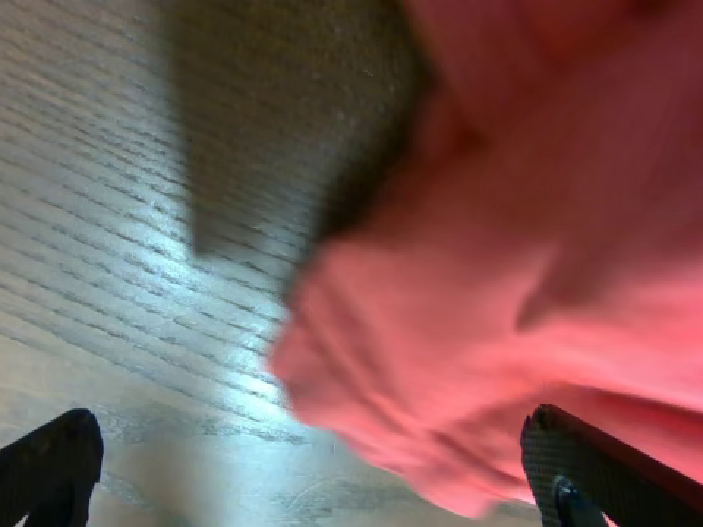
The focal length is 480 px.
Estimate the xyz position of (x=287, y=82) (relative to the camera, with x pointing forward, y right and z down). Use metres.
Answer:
(0.114, -0.016, -0.044)

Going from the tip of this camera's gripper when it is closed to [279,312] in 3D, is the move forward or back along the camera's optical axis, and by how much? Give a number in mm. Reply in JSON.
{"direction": "forward", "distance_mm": 47}

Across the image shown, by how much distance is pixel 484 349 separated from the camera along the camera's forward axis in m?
0.134

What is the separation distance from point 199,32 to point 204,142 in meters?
0.025

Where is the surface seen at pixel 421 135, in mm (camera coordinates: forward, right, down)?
(122, 17, -32)

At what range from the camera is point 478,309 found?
129mm

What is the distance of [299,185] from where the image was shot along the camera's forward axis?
125 mm

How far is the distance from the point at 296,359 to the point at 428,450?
54 millimetres

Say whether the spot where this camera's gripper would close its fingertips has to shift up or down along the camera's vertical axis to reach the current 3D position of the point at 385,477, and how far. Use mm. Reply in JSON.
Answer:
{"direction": "down", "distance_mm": 44}

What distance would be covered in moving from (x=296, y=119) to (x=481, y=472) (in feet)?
0.419

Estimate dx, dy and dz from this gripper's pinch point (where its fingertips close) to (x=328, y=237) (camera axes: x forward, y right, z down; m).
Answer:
(0.038, 0.002, -0.041)

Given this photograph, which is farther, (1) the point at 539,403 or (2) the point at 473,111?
(1) the point at 539,403

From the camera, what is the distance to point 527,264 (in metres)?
0.124

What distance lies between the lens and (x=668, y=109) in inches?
4.30

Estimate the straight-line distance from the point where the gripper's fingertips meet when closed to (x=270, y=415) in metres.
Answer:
0.068

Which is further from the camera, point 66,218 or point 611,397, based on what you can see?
point 611,397

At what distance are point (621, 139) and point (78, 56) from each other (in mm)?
128

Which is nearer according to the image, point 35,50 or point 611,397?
point 35,50

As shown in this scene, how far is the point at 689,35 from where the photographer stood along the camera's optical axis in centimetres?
10.5

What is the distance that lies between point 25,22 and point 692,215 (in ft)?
0.527

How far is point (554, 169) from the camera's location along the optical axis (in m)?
0.116

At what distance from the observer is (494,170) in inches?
4.64

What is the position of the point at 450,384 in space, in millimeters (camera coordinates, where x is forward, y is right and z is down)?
(140, 28, 35)

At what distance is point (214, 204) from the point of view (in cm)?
12.5

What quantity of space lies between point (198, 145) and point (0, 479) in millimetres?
83
